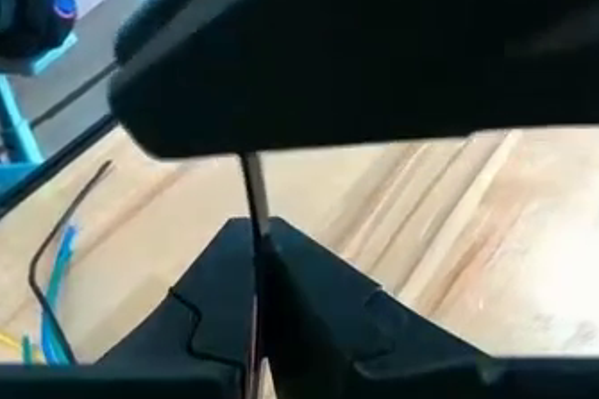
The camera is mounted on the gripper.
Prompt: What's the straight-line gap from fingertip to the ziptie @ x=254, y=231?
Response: 0.5 inches

